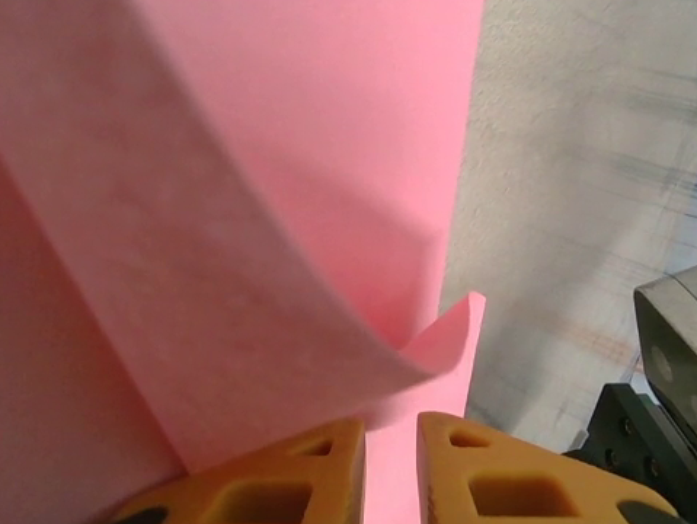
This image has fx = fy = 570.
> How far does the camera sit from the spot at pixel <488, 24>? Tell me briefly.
About 0.097 m.
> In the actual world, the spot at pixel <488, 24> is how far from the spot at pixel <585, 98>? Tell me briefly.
Somewhere around 0.073 m.
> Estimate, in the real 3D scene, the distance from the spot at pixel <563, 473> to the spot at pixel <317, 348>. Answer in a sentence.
The distance is about 0.036 m.
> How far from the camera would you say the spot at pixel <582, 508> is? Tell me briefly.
Maybe 0.062 m.
